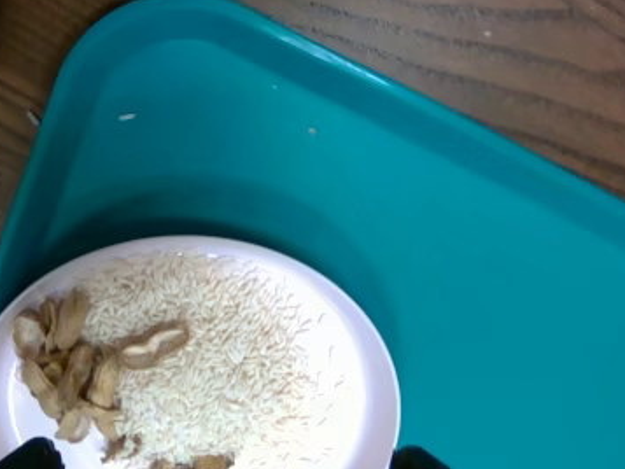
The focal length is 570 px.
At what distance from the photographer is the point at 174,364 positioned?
225mm

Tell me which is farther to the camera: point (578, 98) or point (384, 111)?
point (578, 98)

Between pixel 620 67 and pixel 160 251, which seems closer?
pixel 160 251

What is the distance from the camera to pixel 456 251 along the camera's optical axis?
25.0 centimetres

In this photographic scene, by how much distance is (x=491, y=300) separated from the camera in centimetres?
26.3

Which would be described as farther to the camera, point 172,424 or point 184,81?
point 172,424

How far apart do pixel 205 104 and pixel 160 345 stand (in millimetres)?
95

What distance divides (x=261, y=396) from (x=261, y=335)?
0.097 feet

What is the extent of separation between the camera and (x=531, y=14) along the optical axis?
22.8 cm

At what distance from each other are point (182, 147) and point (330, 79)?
0.06 meters

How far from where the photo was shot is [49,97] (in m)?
0.18

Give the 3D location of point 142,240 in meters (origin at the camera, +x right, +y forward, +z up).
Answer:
(-0.065, 0.210, -0.002)

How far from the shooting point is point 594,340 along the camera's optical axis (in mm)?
282

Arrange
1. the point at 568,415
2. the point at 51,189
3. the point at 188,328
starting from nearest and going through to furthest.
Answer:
1. the point at 51,189
2. the point at 188,328
3. the point at 568,415

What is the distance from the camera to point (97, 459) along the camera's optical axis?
24.3 centimetres

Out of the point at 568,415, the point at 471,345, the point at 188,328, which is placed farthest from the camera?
the point at 568,415

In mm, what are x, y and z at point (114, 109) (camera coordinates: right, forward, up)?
(-72, 202, 46)

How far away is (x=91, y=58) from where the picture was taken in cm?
18.5

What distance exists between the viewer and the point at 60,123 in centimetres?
18.8

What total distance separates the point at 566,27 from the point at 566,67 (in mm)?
15

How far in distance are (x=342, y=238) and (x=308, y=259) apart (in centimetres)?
1.6

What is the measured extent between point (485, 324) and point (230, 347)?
11.6 centimetres

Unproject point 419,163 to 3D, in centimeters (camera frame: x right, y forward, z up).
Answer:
(4.1, 23.4, 2.7)
